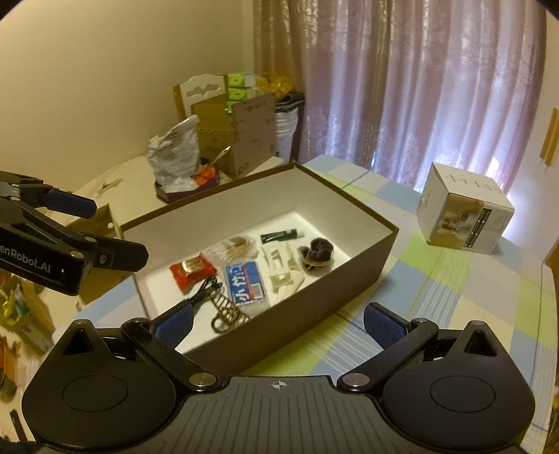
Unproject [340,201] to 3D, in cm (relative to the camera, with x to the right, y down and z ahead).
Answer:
(11.2, -6.8, 44.0)

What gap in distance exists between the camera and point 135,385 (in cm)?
5.1

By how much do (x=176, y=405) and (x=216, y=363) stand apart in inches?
8.64

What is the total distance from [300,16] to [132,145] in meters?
1.413

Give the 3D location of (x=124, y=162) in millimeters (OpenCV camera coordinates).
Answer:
(-1016, -528, 1496)

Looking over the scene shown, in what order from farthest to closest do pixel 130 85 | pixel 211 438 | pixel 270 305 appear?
pixel 130 85 > pixel 270 305 > pixel 211 438

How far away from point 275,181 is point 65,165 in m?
1.523

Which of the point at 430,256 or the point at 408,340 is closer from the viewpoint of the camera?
the point at 408,340

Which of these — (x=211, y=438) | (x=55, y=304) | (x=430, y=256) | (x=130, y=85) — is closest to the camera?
(x=211, y=438)

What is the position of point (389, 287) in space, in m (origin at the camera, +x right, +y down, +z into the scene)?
(0.191, 0.078, 0.406)

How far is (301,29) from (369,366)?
74.03 inches

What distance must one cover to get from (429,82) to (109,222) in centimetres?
170.3

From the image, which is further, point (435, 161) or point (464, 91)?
point (435, 161)

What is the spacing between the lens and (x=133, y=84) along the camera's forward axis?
49.29 inches

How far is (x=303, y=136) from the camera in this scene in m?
1.749

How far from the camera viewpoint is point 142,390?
0.049 m

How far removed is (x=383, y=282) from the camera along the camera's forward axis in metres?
0.416

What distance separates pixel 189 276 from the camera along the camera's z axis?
1.328ft

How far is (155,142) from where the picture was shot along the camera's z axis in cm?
102.2

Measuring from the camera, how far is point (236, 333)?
231 mm

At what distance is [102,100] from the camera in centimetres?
116.3

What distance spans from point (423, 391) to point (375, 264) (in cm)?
32.9

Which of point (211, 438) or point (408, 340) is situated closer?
point (211, 438)
